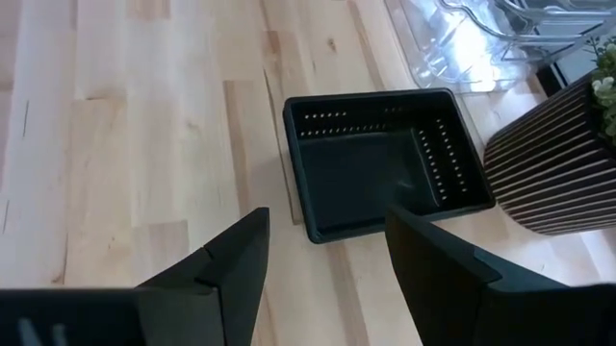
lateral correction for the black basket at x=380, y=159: right
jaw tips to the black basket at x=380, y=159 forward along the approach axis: 18.9 centimetres
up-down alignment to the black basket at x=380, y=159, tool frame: down 3.8 centimetres
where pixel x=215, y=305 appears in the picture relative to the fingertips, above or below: below
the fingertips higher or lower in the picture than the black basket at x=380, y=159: lower
